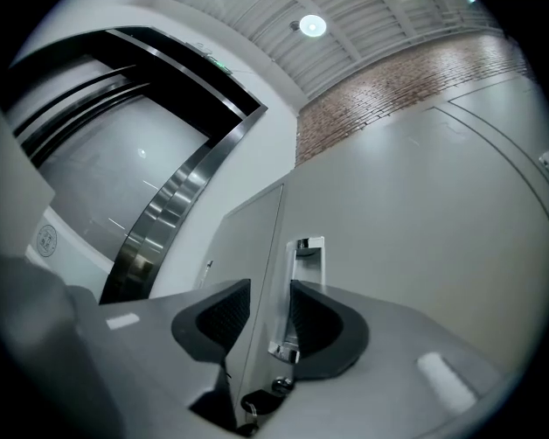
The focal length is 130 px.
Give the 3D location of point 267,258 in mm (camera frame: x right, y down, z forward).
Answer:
(-9, 53, 174)

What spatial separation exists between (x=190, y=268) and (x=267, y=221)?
312 millimetres

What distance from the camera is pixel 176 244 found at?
1.121 feet

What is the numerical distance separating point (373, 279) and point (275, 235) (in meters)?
0.133

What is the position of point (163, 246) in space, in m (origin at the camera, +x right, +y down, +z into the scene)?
(-0.313, 0.077, 0.306)

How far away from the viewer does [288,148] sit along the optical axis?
1238mm

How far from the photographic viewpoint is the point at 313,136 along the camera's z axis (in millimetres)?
1272

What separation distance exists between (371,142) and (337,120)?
1.428m

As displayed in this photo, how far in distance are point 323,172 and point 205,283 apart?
1.102ft

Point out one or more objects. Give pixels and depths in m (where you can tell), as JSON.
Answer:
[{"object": "handle", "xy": [309, 256], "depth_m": 0.138}, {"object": "key", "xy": [251, 404]}]

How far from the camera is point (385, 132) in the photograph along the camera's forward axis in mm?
129

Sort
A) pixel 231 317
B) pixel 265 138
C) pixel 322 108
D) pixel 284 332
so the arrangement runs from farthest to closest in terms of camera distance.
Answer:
pixel 322 108, pixel 265 138, pixel 284 332, pixel 231 317

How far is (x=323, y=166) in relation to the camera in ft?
0.631

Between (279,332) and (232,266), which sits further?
(232,266)

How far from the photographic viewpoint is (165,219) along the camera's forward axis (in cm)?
32.9

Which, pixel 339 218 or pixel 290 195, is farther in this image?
pixel 290 195

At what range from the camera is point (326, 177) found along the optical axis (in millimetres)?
176

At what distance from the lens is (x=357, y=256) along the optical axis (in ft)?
0.313
